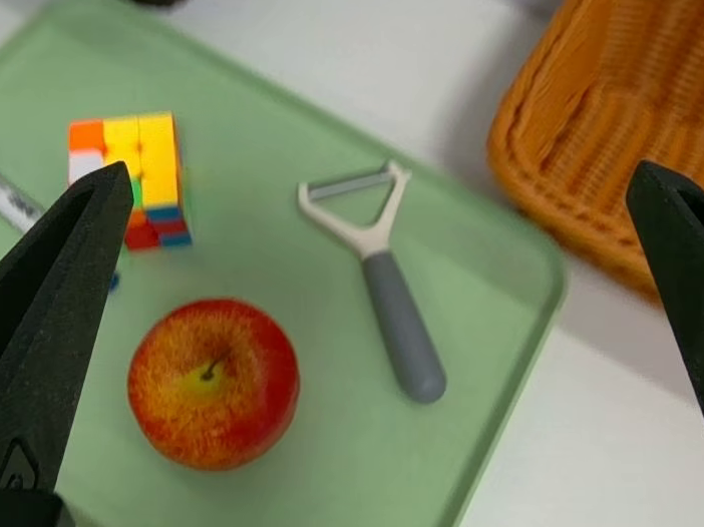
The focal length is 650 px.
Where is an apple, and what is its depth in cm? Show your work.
Location: (216, 363)
Edge pixels: (139, 422), (291, 346)
Apparent span = √((291 - 139)² + (422 - 346)²) = 170 px
Physical span ≈ 7.4 cm
Depth = focal length × physical span / apparent span = 650 × 7.4 / 170 = 28.3 cm
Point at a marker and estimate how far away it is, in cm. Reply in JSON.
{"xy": [1, 197], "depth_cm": 36.9}
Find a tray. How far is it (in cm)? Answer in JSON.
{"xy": [362, 483], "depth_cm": 33.2}
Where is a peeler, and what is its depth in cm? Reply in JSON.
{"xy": [411, 350], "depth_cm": 34.4}
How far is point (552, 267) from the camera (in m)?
0.387
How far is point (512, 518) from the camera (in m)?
0.330
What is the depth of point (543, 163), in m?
0.404
